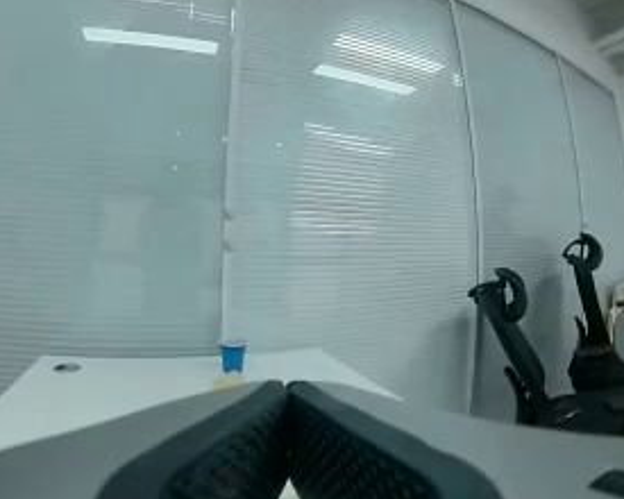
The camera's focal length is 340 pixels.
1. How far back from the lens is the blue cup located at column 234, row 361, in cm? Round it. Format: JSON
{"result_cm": 81}
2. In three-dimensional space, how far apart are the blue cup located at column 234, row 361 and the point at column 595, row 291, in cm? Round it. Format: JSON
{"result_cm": 161}
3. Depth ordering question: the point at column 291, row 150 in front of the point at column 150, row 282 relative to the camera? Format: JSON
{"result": false}
